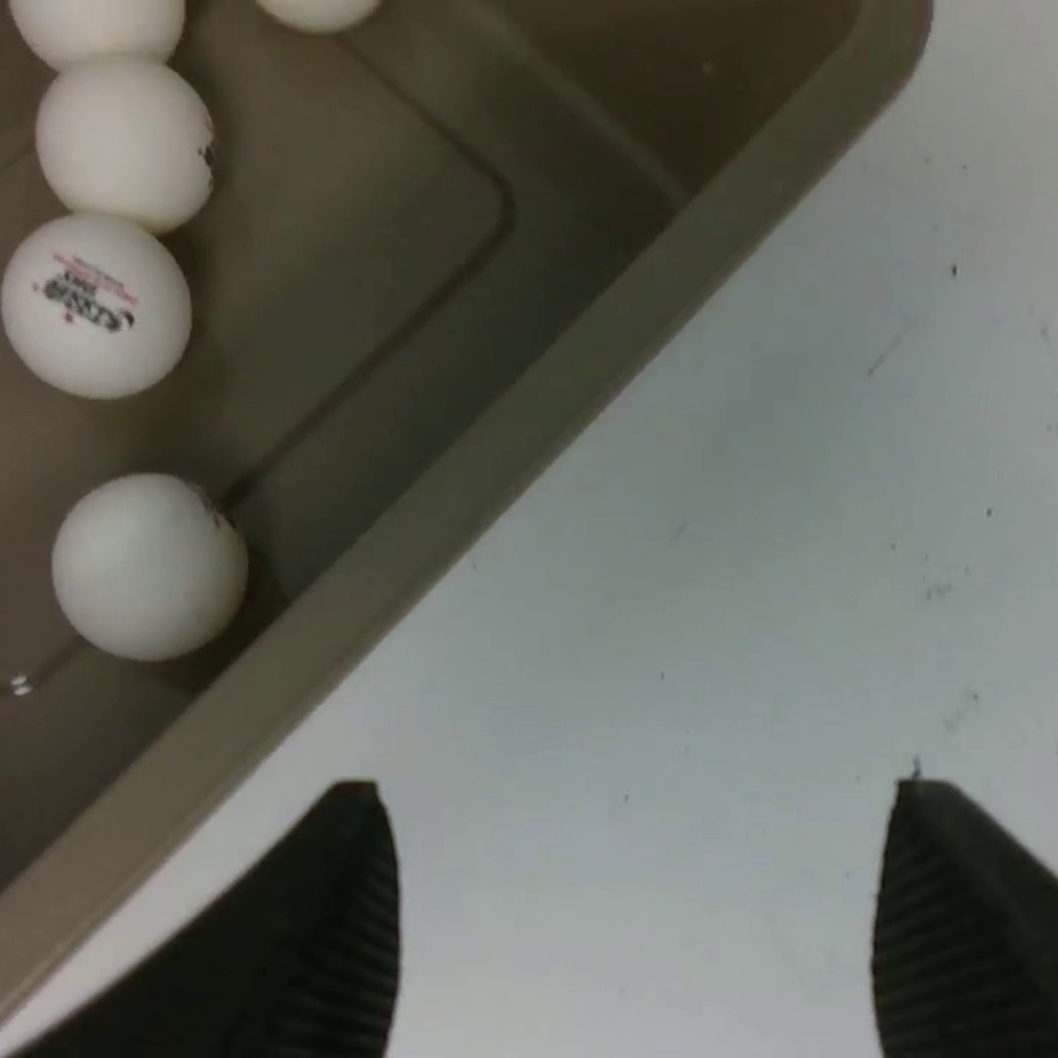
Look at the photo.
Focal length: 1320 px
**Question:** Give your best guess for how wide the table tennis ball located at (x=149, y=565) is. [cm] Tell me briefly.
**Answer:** Just about 3.8 centimetres.

